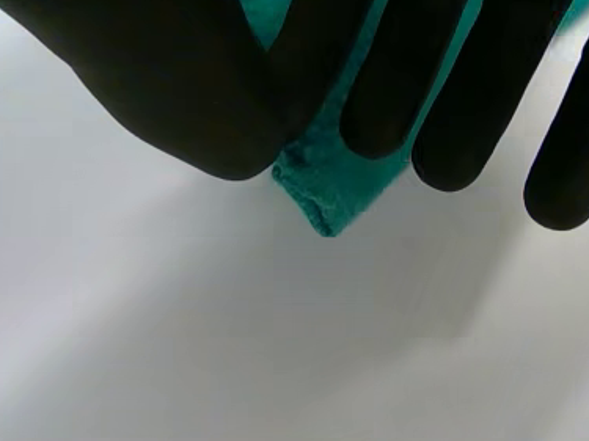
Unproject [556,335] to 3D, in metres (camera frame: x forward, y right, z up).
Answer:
(0.201, 0.088, -0.039)

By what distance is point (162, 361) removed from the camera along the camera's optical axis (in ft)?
0.601

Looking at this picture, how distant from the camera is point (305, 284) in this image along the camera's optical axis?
7.59 inches

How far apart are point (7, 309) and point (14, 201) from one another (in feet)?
0.103

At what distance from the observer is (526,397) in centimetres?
19.5

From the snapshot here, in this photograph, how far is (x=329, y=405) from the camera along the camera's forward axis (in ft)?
0.609

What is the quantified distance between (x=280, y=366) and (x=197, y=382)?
0.024m

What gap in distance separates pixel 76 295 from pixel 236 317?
0.046m

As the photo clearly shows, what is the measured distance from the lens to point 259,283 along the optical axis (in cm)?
19.1

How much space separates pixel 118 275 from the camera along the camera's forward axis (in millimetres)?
188

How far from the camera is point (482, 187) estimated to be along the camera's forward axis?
0.210 meters

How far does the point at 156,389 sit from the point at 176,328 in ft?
0.058

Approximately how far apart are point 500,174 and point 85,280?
0.139 meters

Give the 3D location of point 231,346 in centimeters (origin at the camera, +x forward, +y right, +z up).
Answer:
(18.6, -1.8, -3.7)

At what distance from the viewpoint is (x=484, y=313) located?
0.651 feet

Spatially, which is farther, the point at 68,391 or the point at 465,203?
the point at 465,203

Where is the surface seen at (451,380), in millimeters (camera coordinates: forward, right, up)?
(192, 50, -51)

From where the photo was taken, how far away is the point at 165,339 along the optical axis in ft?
0.606

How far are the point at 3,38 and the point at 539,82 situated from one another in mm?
186
